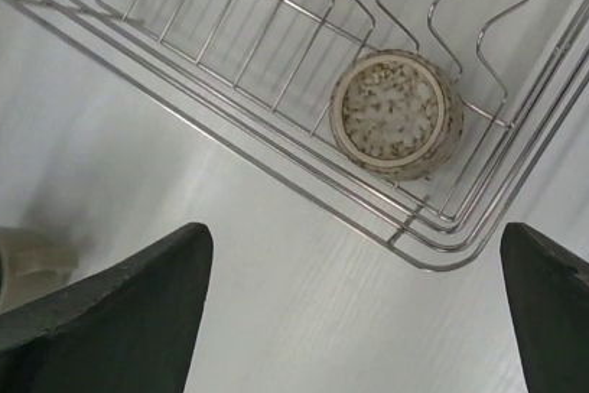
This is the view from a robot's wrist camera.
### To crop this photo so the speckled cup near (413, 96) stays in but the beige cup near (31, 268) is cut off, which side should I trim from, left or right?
Left.

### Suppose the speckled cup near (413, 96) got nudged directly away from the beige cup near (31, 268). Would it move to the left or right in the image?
Right.

